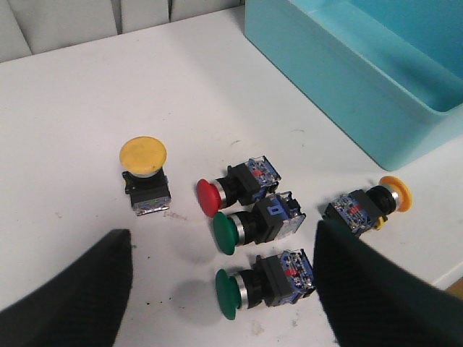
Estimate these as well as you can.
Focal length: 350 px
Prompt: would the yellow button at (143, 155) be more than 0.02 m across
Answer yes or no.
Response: Yes.

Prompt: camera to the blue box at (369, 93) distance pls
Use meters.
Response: 0.353 m.

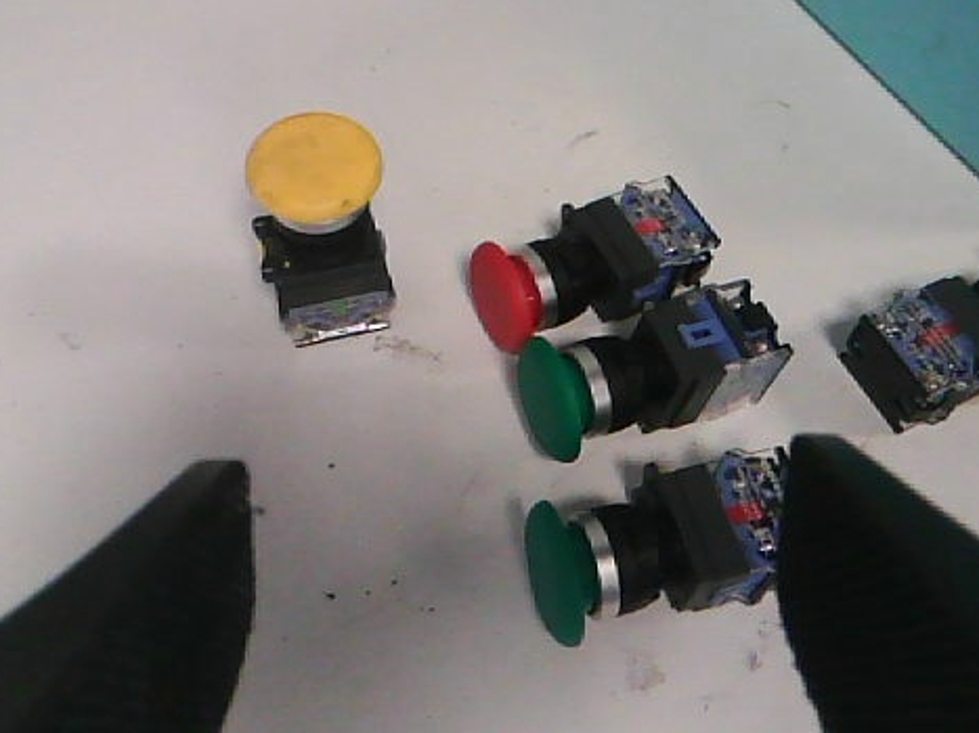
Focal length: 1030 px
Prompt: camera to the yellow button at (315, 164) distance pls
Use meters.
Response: 0.275 m.

